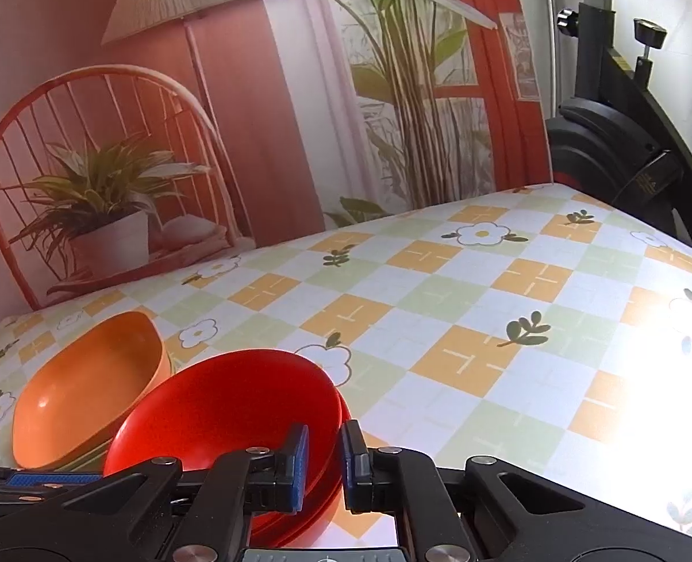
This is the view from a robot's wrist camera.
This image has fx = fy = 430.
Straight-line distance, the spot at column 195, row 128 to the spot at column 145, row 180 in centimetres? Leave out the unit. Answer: 11.2
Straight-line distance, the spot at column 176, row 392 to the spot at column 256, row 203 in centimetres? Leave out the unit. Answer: 50.0
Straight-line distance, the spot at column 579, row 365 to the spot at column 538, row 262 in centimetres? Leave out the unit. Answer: 13.9
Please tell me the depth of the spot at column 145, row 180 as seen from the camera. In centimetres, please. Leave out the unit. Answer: 59.3
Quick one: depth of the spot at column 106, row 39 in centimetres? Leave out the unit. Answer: 46.1
